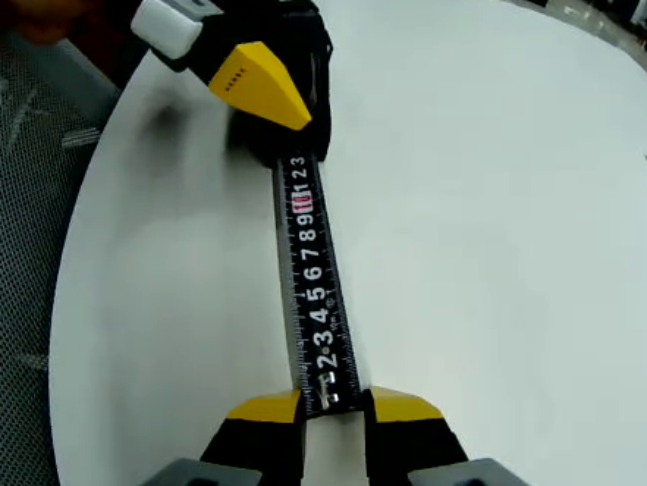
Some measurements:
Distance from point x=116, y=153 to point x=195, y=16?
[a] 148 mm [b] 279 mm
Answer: a
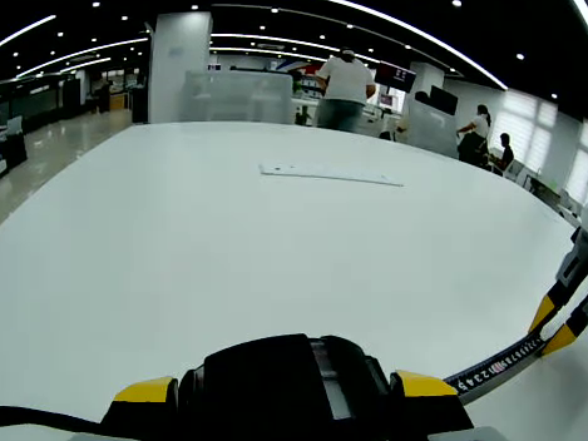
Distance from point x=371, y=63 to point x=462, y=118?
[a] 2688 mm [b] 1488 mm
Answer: a
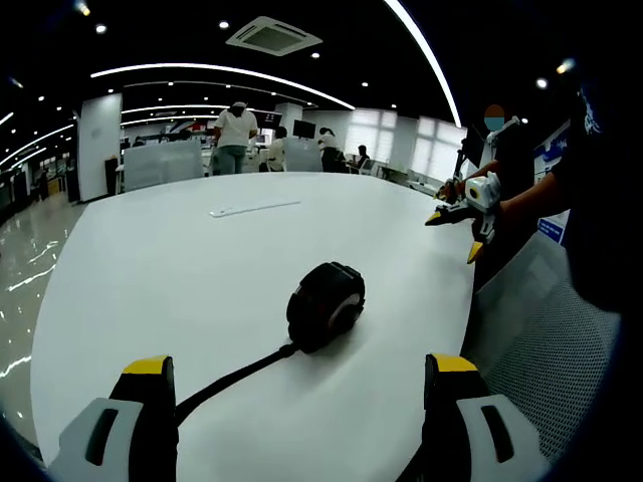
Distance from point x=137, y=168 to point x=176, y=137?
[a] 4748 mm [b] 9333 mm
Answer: a
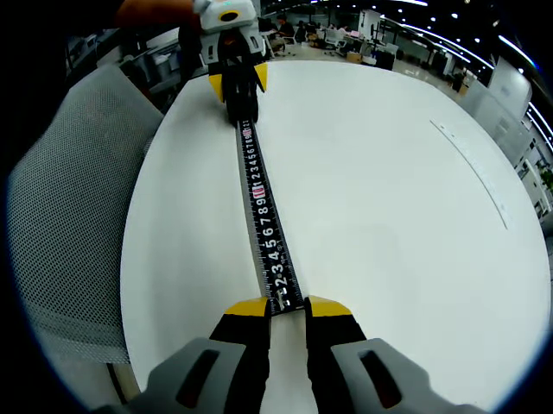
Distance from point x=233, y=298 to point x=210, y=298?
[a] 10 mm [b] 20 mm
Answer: b
